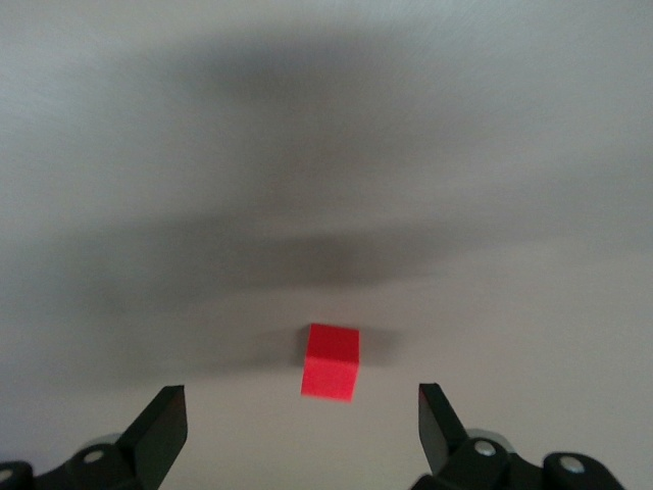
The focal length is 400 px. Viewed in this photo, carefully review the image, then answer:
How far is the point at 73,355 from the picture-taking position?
31.7 cm

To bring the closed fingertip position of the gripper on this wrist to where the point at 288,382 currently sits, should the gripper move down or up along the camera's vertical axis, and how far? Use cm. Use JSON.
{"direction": "down", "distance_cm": 4.8}

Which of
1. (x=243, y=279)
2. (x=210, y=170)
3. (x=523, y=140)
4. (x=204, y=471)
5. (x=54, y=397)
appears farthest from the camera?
(x=204, y=471)

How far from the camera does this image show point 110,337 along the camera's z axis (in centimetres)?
30.4

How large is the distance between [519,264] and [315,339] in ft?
0.466

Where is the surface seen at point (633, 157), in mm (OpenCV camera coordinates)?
(165, -48, 212)

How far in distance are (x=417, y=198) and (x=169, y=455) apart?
0.177 meters

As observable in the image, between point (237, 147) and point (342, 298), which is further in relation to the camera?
point (342, 298)

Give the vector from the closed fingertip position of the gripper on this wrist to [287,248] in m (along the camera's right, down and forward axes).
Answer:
(-0.016, -0.058, 0.092)

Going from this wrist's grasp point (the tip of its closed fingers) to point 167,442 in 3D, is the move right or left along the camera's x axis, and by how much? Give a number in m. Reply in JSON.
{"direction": "left", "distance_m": 0.043}

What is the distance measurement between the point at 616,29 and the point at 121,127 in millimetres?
261

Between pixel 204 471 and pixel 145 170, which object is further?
pixel 204 471

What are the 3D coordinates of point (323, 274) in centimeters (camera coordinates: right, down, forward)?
(-0.3, 1.8, 26.3)

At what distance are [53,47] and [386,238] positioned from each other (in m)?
0.212

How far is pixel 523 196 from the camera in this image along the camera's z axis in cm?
22.7

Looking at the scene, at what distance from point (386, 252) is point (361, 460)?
21.4 cm

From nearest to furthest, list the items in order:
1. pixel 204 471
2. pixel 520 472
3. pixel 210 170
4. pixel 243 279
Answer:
pixel 520 472, pixel 210 170, pixel 243 279, pixel 204 471

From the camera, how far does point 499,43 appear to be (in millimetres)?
192

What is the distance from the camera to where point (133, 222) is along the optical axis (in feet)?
0.835

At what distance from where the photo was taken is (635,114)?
20.2 centimetres

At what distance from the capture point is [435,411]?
0.125 m

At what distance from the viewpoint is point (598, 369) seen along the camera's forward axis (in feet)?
0.929

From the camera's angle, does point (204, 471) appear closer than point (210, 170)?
No

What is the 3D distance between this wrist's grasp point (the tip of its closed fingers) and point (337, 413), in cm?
18.1

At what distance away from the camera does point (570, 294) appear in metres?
0.256

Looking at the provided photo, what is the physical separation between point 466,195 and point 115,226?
0.728ft

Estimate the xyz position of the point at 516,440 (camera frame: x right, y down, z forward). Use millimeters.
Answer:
(156, 161, 326)
